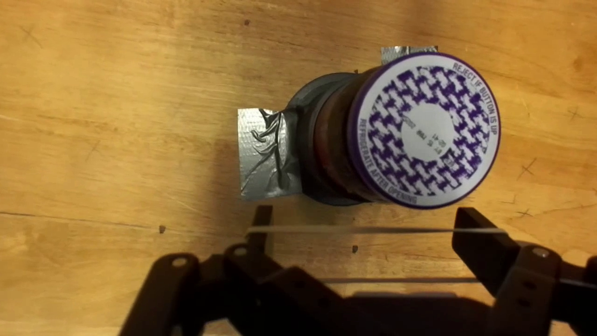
Q1. Depth to point (453,183), please. Use centimetres. Just the number.
A1. 14.6

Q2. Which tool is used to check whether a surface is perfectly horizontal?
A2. A spirit level

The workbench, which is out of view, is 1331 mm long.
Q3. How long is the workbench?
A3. 1331 mm

Q4. So which is further, point (73,65) or the jar located at (425,131)?
A4. point (73,65)

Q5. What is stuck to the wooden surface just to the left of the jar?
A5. A piece of shiny silver tape is next to the jar on its left.

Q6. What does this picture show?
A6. A view from above of a jar with a purple and white patterned lid on a wooden surface, with black gripper fingers at the bottom edge.

